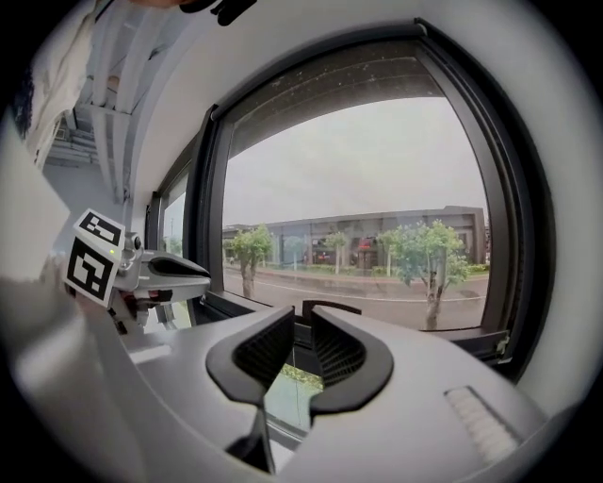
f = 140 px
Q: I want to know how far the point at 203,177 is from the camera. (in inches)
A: approx. 17.5 inches
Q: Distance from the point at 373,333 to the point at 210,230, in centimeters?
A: approx. 53.7 centimeters
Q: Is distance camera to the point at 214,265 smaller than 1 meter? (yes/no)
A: yes
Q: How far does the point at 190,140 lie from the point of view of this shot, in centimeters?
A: approx. 64.9 centimeters
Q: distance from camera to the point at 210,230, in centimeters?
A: approx. 44.9 centimeters
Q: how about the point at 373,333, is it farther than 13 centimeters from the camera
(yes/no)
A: no
